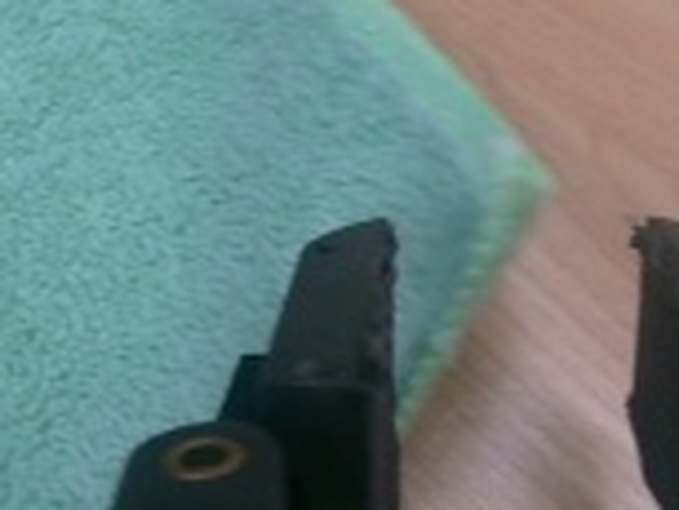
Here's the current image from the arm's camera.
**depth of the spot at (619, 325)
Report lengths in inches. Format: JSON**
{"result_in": 5.5}

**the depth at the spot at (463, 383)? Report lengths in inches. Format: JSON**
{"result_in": 5.5}

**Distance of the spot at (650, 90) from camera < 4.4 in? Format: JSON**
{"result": false}

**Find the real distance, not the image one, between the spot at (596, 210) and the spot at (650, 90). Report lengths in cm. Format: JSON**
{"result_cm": 2.5}

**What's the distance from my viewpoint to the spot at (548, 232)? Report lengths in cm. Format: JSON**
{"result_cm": 14.6}

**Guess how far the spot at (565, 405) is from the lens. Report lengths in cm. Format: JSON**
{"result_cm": 13.7}

